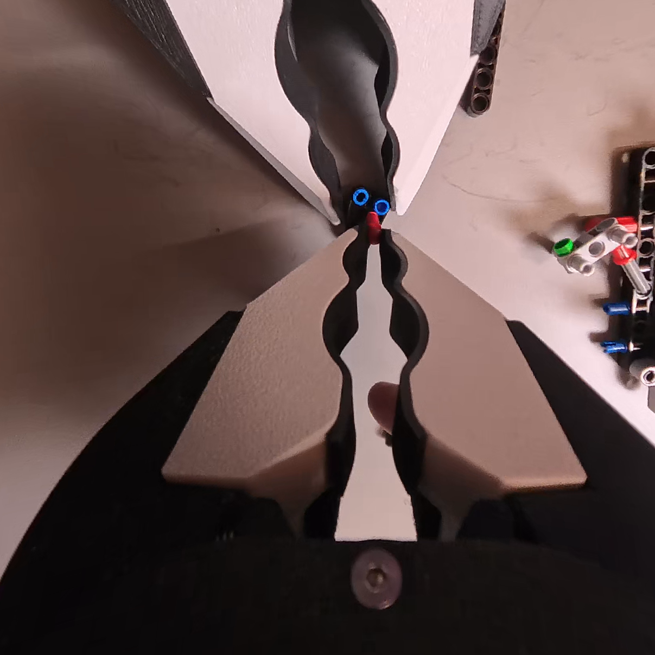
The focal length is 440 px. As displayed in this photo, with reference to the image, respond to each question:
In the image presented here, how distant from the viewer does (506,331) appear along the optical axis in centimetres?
8.8

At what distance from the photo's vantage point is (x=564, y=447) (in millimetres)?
67

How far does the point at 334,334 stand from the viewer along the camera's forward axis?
3.75 inches

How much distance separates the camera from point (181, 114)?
156 mm

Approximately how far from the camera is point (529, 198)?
0.500ft

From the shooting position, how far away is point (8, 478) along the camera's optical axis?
214mm

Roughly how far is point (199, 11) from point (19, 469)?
0.658 ft

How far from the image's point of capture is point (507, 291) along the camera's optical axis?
165 millimetres

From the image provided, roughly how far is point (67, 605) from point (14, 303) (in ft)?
0.528

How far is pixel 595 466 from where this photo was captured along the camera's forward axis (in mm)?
64

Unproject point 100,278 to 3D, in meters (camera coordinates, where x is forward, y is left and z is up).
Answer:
(0.180, 0.085, 0.022)

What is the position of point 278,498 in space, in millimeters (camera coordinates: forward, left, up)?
(71, 6, -24)

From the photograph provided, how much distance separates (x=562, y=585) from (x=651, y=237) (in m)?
0.146

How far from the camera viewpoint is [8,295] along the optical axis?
186 mm

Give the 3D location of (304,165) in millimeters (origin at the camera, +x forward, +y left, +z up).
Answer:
(124, 5, 49)
